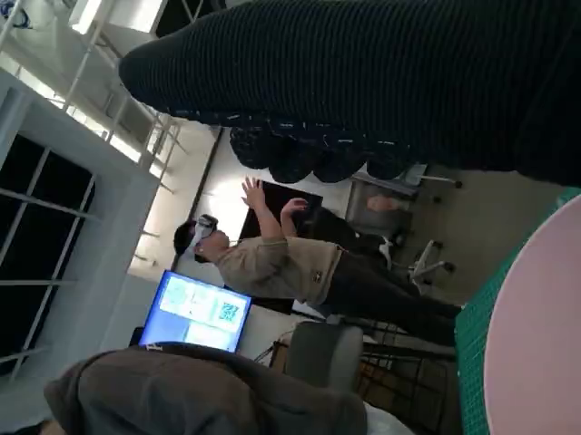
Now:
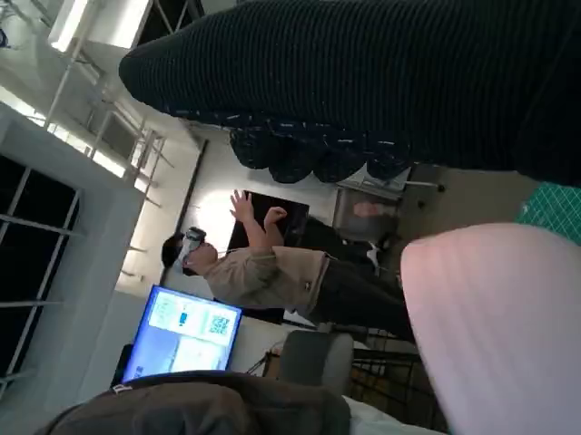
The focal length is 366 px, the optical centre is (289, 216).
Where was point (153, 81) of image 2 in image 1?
on the gripper
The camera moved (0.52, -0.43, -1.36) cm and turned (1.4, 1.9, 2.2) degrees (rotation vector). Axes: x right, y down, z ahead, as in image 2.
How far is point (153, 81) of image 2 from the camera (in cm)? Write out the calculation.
In image 1: it moves with the camera, so can't triangulate
Depth ≈ 8.7 cm
